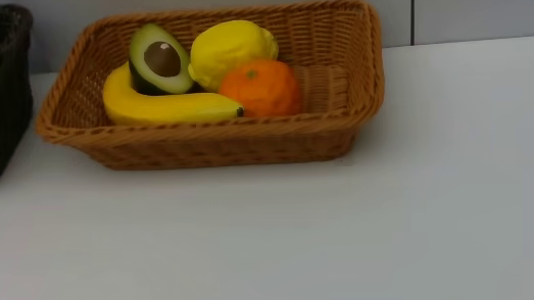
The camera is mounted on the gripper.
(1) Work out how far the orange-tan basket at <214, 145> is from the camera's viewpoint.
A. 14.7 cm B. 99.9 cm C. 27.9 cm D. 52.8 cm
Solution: D
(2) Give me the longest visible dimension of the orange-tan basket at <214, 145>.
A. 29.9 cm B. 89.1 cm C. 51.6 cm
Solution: A
